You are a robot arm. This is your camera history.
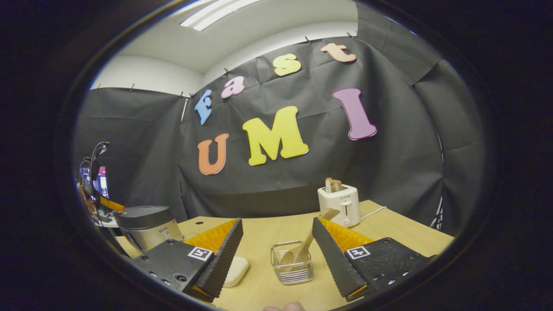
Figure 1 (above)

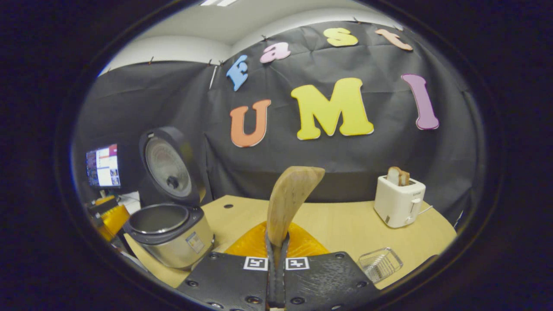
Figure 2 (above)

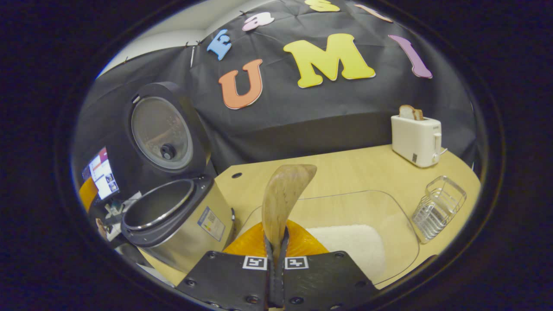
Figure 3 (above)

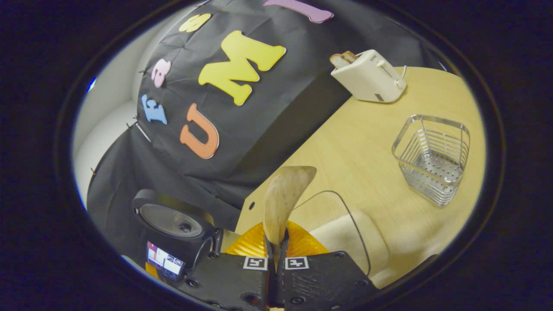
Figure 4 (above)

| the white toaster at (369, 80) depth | 239 millimeters. |
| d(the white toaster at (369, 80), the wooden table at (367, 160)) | 249 millimeters. |
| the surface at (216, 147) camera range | 781 millimeters. |
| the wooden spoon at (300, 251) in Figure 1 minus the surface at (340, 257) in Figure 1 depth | 139 millimeters. |
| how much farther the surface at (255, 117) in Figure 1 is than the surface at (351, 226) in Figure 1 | 417 millimeters. |
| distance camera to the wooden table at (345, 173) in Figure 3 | 418 millimeters. |
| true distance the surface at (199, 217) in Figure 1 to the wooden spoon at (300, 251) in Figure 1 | 1004 millimeters. |
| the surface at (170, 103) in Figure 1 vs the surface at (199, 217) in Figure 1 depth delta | 150 millimeters. |
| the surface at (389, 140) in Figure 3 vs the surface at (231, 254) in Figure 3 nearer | The surface at (231, 254) in Figure 3. |
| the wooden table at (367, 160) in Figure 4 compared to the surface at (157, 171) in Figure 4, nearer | The wooden table at (367, 160) in Figure 4. |
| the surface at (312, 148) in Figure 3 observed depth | 680 millimeters. |
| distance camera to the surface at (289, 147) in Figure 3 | 728 millimeters. |
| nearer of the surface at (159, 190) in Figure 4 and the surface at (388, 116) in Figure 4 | The surface at (388, 116) in Figure 4. |
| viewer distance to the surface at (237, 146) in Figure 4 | 742 millimeters. |
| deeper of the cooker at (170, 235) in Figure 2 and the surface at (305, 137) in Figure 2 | The surface at (305, 137) in Figure 2. |
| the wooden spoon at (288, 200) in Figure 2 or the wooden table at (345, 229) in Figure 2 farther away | The wooden table. |
